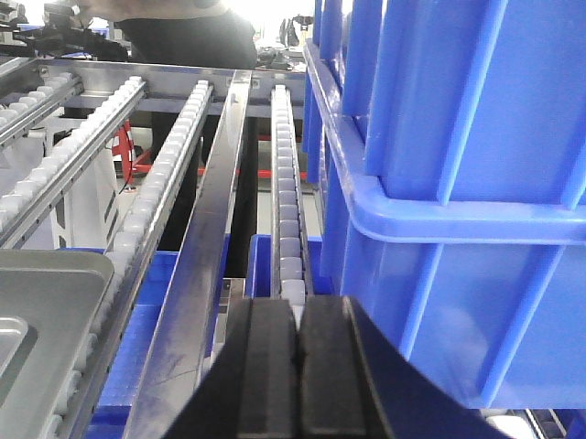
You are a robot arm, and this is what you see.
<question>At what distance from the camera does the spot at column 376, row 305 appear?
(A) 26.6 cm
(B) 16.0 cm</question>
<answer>A</answer>
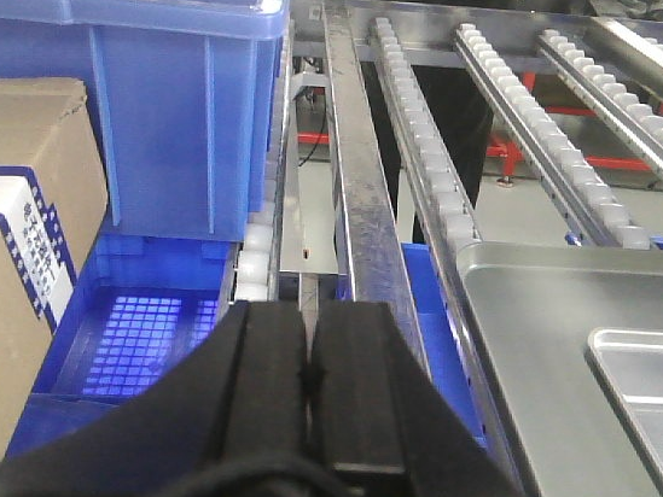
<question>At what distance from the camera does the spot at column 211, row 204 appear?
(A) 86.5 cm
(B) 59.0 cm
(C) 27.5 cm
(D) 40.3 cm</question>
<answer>D</answer>
